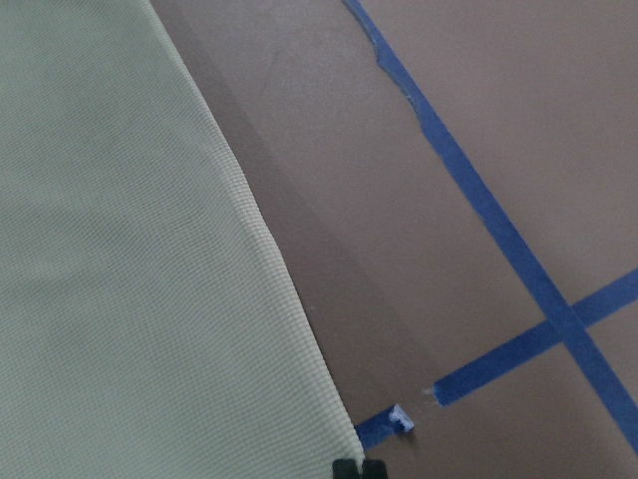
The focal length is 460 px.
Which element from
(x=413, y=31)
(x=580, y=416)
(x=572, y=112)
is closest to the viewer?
(x=580, y=416)

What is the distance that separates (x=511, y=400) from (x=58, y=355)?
0.197m

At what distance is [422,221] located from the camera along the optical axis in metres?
0.200

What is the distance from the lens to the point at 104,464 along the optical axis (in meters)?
0.194

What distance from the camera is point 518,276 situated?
0.189 m

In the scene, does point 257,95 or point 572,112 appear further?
point 257,95

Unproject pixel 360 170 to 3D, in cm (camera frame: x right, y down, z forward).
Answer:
(1.8, -3.1, 21.0)

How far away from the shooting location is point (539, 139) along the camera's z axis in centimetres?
19.9

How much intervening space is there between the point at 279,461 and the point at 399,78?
173mm

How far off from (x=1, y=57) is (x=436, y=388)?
0.941 ft

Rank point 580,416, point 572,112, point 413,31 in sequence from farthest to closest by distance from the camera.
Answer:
point 413,31 → point 572,112 → point 580,416

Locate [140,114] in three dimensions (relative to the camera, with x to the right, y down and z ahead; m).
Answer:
(-0.091, -0.063, 0.233)

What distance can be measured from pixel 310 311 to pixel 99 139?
0.140 m

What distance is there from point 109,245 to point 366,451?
0.149 metres

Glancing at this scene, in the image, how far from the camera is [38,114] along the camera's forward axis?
24.5cm

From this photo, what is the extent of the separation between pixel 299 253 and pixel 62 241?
0.119m

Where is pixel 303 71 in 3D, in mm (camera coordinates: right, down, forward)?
(-8, -81, 225)

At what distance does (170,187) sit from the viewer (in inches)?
8.69

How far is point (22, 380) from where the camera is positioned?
0.692 feet

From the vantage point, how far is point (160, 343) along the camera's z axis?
20.2 cm

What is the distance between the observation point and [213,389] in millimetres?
191

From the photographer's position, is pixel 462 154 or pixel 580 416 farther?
pixel 462 154

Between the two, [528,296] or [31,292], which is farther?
[31,292]
